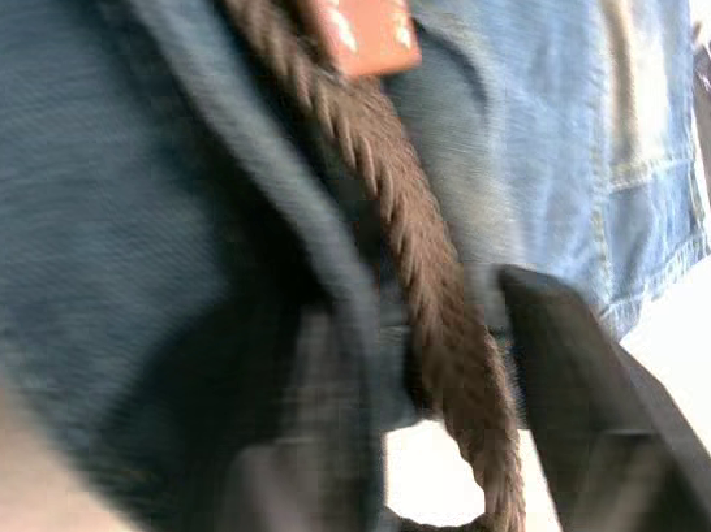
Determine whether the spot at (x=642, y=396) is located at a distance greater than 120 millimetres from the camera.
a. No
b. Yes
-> a
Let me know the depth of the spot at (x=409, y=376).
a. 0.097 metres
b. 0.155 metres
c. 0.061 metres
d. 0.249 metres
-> a
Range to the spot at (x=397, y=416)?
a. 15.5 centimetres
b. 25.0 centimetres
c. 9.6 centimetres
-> c
